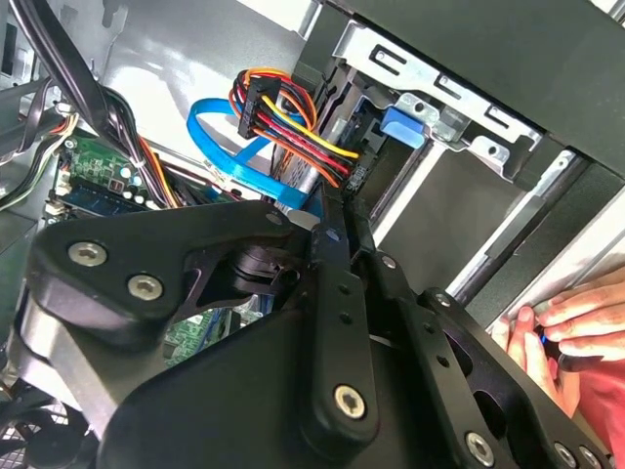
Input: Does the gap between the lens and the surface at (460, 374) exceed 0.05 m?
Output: yes
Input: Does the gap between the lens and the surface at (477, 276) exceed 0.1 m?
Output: yes
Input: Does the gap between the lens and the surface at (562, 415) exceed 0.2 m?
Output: no
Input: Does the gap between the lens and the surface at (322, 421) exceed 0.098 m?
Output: no
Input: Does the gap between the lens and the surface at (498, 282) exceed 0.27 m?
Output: no
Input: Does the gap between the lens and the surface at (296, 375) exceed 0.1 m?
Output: no
